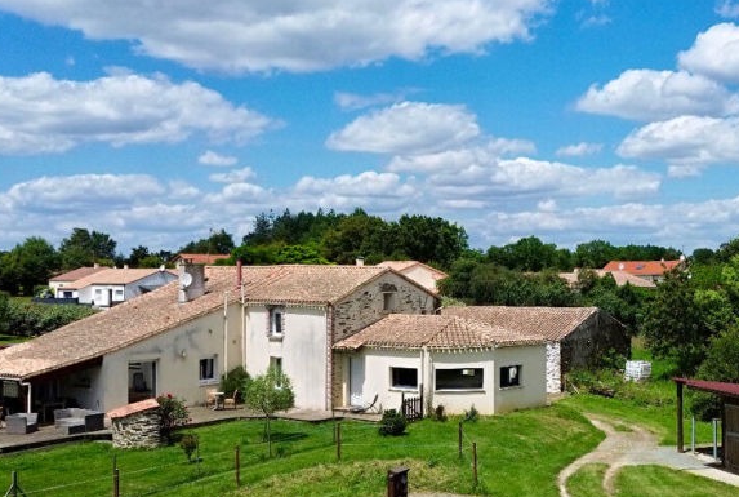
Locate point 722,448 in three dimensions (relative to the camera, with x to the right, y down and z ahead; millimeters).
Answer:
(11373, 6490, 26032)

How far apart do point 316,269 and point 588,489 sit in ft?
67.7

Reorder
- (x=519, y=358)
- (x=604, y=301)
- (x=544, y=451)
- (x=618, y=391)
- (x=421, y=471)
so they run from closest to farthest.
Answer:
(x=421, y=471) < (x=544, y=451) < (x=519, y=358) < (x=618, y=391) < (x=604, y=301)

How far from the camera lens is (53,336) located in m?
38.2

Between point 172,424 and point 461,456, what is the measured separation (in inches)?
416

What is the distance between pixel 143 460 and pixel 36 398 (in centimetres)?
844

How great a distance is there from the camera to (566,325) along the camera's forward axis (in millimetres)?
42625

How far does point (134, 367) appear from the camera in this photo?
34.6 meters

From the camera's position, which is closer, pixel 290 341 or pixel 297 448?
pixel 297 448

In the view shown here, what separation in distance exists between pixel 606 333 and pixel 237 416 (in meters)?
22.5

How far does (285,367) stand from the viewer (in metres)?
36.6

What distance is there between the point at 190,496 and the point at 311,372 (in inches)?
530

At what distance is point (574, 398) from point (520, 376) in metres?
6.62

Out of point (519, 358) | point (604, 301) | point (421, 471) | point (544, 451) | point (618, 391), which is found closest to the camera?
point (421, 471)

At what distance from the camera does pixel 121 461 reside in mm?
26734

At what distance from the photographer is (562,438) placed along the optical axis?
1186 inches

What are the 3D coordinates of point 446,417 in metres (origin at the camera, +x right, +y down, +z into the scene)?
(2.98, 6.47, 32.31)

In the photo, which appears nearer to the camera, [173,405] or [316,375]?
[173,405]

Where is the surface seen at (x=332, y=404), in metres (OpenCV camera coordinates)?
(-1.40, 6.27, 34.60)

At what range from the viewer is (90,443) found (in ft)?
99.4

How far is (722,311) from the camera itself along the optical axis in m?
44.1

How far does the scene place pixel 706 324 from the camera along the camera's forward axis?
45.1 metres

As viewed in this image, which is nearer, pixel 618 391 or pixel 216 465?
pixel 216 465
